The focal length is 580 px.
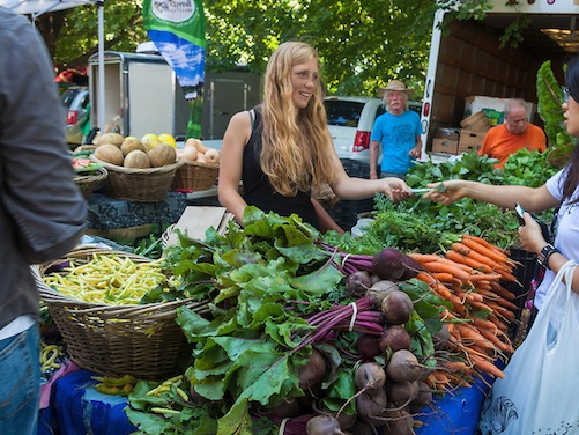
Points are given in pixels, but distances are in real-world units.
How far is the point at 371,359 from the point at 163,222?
3.63 m

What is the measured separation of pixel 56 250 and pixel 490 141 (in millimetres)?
5720

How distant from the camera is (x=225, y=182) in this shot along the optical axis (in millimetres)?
3004

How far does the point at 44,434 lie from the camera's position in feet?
7.26

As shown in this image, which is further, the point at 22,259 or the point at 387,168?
the point at 387,168

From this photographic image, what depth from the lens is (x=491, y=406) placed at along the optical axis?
2292 millimetres

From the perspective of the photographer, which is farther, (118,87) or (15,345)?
(118,87)

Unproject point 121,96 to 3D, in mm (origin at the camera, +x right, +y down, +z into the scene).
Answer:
(-3395, -2461, 12020)

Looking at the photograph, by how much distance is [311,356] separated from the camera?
1.64m

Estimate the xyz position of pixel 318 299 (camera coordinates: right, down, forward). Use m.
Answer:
(0.10, 0.27, 1.90)

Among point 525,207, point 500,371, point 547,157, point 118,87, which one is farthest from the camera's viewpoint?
point 118,87

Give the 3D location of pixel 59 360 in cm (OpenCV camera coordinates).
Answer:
(-88, 55, 229)

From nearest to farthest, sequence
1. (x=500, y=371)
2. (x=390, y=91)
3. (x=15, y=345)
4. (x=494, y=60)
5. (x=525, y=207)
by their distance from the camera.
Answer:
(x=15, y=345) → (x=500, y=371) → (x=525, y=207) → (x=390, y=91) → (x=494, y=60)

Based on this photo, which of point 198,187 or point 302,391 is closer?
point 302,391

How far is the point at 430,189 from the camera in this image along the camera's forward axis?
3050 millimetres

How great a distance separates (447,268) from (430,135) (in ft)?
18.9

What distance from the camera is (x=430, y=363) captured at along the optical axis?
176 cm

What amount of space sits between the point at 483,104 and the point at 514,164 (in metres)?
4.20

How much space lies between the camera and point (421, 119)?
760 cm

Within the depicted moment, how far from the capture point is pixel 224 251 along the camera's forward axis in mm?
2114

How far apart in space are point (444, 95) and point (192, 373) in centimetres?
713

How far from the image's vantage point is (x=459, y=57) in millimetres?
8354

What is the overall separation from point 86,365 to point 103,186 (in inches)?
122
